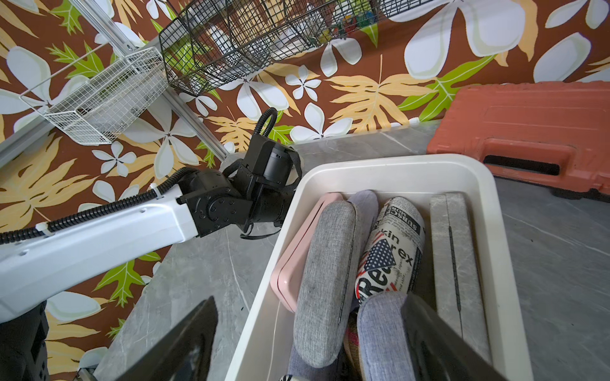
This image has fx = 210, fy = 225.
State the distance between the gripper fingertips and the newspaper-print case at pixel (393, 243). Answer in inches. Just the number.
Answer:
7.0
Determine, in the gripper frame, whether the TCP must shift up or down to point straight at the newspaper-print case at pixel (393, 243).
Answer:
down
